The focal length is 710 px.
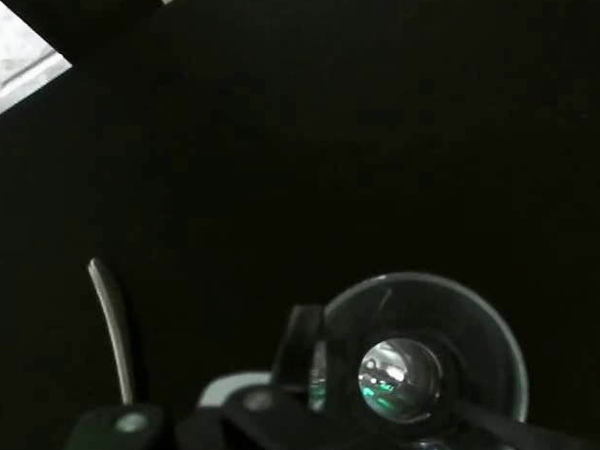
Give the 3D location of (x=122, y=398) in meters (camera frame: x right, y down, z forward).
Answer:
(-0.079, 0.078, 0.326)

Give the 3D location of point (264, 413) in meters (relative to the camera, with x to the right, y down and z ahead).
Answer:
(-0.006, 0.030, 0.112)

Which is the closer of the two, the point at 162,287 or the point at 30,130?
the point at 162,287

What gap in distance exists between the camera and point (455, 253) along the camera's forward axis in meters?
0.316

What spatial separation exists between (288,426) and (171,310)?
0.232 m

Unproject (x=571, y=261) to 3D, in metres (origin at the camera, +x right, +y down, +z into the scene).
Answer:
(0.122, 0.016, 0.306)

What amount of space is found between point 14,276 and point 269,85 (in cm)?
15.0

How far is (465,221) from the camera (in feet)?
1.044

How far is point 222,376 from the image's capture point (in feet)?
1.058

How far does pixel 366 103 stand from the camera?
1.108 ft

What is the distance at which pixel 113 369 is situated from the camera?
33.1cm

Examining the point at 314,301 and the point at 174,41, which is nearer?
the point at 314,301

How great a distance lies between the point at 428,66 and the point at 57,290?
20.4 centimetres

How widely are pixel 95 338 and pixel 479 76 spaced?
21.6cm

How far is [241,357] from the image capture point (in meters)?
0.323

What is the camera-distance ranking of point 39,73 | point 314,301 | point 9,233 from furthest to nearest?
point 39,73 > point 9,233 > point 314,301

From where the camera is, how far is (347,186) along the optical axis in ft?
1.085

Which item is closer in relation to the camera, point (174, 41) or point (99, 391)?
point (99, 391)

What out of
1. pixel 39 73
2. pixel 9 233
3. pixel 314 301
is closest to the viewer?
pixel 314 301

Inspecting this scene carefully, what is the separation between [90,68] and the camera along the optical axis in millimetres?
366

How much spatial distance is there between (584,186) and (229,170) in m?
0.165

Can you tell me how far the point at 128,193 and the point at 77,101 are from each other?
5.5 centimetres

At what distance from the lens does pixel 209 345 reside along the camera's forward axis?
0.326 meters
